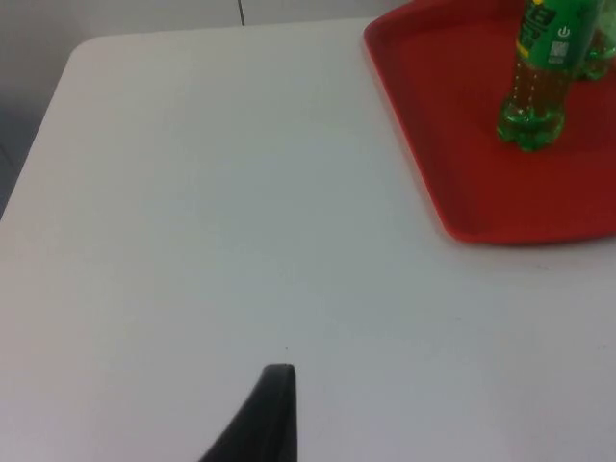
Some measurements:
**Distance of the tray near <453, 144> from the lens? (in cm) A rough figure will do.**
It's about 57 cm away.

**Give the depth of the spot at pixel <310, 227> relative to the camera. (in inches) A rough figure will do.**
The spot at pixel <310, 227> sits about 20 in away.

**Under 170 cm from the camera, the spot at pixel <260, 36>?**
yes

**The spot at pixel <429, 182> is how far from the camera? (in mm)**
That's 527 mm.

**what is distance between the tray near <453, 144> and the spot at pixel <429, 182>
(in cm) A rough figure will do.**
It comes to 7 cm.

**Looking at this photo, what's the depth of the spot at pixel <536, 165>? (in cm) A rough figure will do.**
Close to 55 cm.

